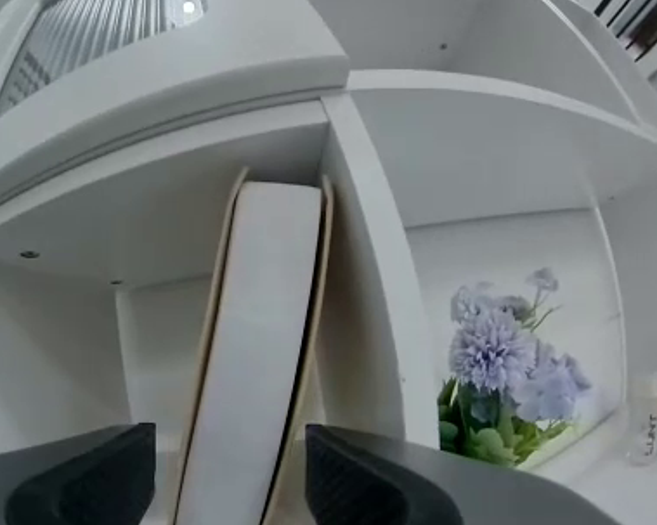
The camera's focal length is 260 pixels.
Q1. If I'm looking through this camera, how far away is pixel (x=243, y=142)? (in metres)
A1. 0.111 m

Q2. Camera-to-pixel (x=267, y=63) range? (in metres)
A2. 0.100 m

Q3. Can you tell how far pixel (x=352, y=155) is from the camera? (in metres)
A3. 0.115 m

Q4. depth of pixel (x=99, y=70)
(in metres)
A4. 0.089 m

Q5. Camera-to-pixel (x=130, y=369) range? (in metres)
A5. 0.252 m

Q6. Which has the lower depth value, pixel (x=118, y=506) or pixel (x=474, y=250)?
A6. pixel (x=118, y=506)

